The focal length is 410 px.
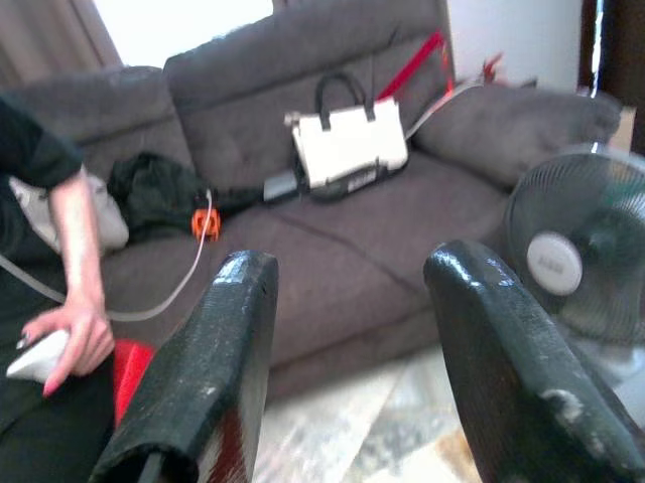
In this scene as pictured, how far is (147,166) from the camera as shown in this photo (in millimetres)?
1134

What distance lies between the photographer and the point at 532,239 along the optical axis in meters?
0.704

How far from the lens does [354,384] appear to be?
1068 mm

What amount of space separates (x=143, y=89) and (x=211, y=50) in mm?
229

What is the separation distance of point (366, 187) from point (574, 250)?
1.544 ft

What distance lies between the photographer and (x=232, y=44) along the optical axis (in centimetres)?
119.1

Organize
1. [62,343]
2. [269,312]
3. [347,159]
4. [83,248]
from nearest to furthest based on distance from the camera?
[269,312], [62,343], [83,248], [347,159]

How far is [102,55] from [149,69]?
0.325 meters

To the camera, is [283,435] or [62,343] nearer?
[62,343]

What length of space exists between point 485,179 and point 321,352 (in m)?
0.540

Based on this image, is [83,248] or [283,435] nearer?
[83,248]

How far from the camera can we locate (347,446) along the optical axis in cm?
92.6

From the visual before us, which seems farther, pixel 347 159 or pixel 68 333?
pixel 347 159

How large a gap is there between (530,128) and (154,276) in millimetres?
874

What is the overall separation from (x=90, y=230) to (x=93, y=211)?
0.045m

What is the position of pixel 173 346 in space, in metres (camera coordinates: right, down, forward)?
(-0.023, 0.016, 0.063)

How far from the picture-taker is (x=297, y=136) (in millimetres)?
1090

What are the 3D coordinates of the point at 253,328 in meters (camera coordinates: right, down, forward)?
(-0.011, 0.014, 0.067)

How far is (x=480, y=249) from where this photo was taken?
9.3 centimetres

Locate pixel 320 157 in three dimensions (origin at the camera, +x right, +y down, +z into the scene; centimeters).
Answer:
(-0.7, -21.9, 107.5)

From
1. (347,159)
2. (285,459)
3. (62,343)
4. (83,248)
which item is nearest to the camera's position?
(62,343)

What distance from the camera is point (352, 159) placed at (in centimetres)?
107.3

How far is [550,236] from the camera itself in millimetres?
669
